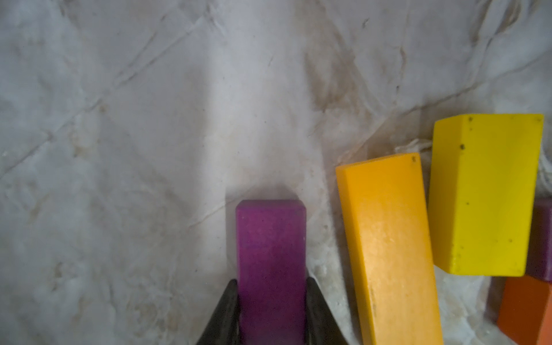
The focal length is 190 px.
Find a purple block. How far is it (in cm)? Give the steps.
Pixel: (271, 222)
Edges: (237, 272), (305, 272)
Size in pixels = 305 - 237 = 68 px
Real size ≈ 2.9 cm
Distance from the camera = focal length × real size / size in pixels = 190 × 2.9 / 68 = 8.1 cm
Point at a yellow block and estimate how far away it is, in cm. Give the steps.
Pixel: (486, 147)
Edges: (477, 274), (489, 114)
Size in pixels = √((489 - 477)² + (274 - 114)²) = 160 px
Real size ≈ 6.0 cm
Distance from the camera = focal length × real size / size in pixels = 190 × 6.0 / 160 = 7.1 cm
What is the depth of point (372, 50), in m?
0.09
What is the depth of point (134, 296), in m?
0.10
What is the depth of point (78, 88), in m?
0.09
